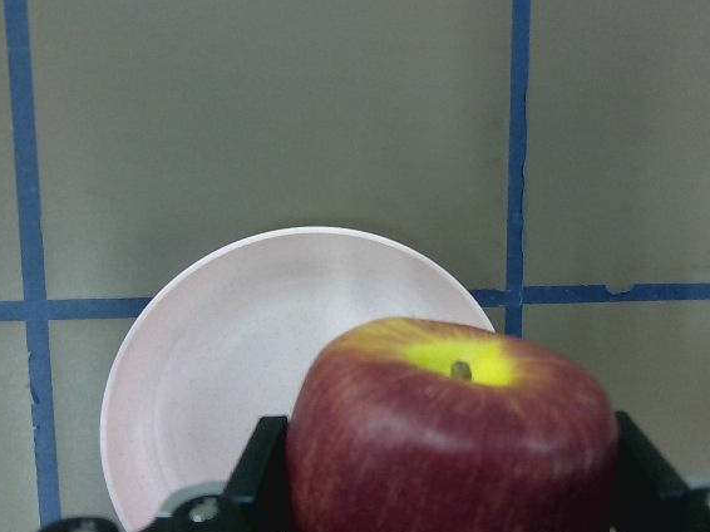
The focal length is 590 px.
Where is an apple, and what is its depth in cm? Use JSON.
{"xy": [452, 463], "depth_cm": 10.3}
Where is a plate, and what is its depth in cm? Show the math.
Pixel: (225, 361)
Edge pixels: (99, 439), (418, 252)
Apparent span = √((418 - 99)² + (439 - 252)²) = 370 px
Real span ≈ 16.7 cm
Distance from the camera = focal length · real span / apparent span = 590 · 16.7 / 370 = 26.6 cm
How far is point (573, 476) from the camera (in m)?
0.11
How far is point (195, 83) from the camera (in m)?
0.28
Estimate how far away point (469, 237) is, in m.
0.31
